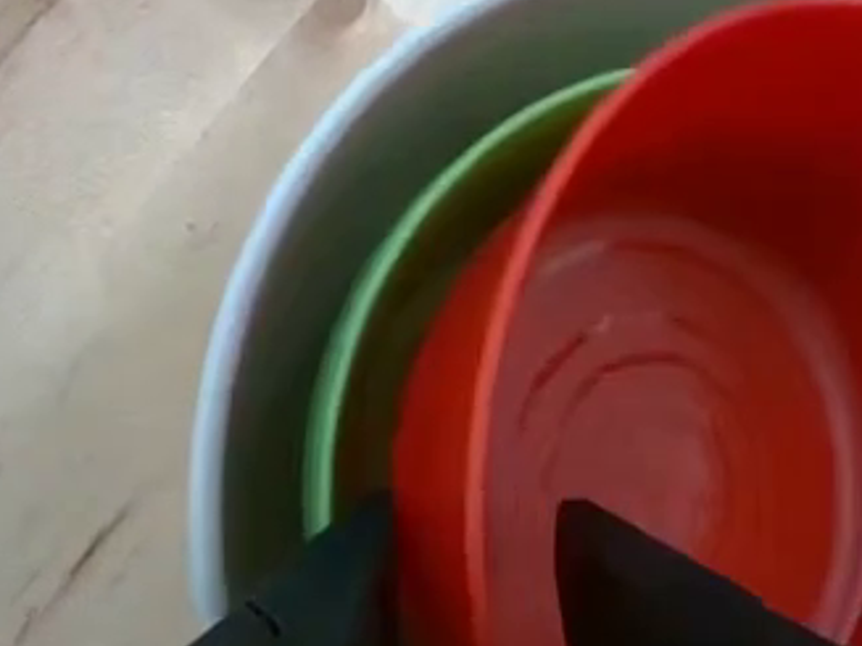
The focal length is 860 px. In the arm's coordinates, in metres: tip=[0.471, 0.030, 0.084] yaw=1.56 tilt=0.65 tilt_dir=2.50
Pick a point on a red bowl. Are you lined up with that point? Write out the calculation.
Red bowl: pixel (789, 375)
Going straight down, the gripper lands at: (316, 531)
Gap right in the picture ≈ 0.071 m
Gap up in the picture ≈ 0.028 m
Picture right, in the arm's axes = (cos(yaw), sin(yaw)) = (cos(1.56), sin(1.56)) = (0.011, 1.000)
Picture up, in the arm's axes = (-sin(yaw), cos(yaw)) = (-1.000, 0.011)
Move = gap right × picture right + gap up × picture up = 0.071 × (0.011, 1.000) + 0.028 × (-1.000, 0.011) = (-0.027, 0.071) m
New position = tip + move = (0.471, 0.030) + (-0.027, 0.071) = (0.444, 0.101) m
Length of the move = √((-0.027)² + 0.071²) = 0.076 m
Lined up (within 0.02 m)? 0.076 ≥ 0.02, so no
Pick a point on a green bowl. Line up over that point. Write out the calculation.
Green bowl: pixel (351, 362)
Going straight down, the gripper lands at: (316, 531)
Gap right in the picture ≈ -0.013 m (as if seen from straight overhead; perspective puts the point's pixel right of the landing spot)
Gap up in the picture ≈ 0.023 m
Picture right, in the arm's axes = (cos(yaw), sin(yaw)) = (cos(1.56), sin(1.56)) = (0.011, 1.000)
Picture up, in the arm's axes = (-sin(yaw), cos(yaw)) = (-1.000, 0.011)
Move = gap right × picture right + gap up × picture up = -0.013 × (0.011, 1.000) + 0.023 × (-1.000, 0.011) = (-0.023, -0.013) m
New position = tip + move = (0.471, 0.030) + (-0.023, -0.013) = (0.448, 0.017) m
Length of the move = √((-0.023)² + (-0.013)²) = 0.026 m
Lined up before moving (within 0.02 m)? 0.026 ≥ 0.02, so no
